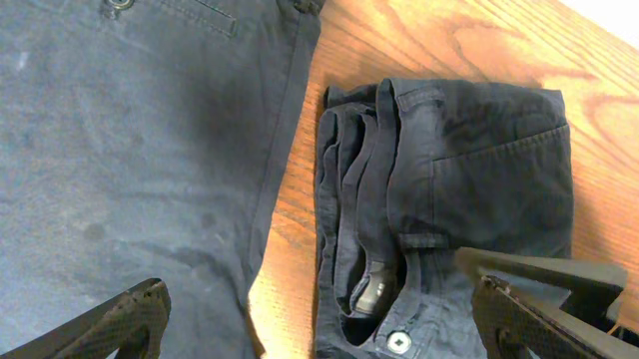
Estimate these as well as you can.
In this image, the depth of the spot at pixel x=128, y=305 is roughly 7.5 cm.
From the camera's viewpoint, the closer of the spot at pixel x=419, y=31 and the spot at pixel x=83, y=92 is the spot at pixel x=83, y=92.
The direct distance between the spot at pixel x=419, y=31 and the spot at pixel x=619, y=56 works out to 27.8 cm.
The range from the camera to the spot at pixel x=193, y=109 is 21.2 cm.
Compared with the spot at pixel x=99, y=24, the spot at pixel x=263, y=118 is farther from the lens by 5.9 cm.
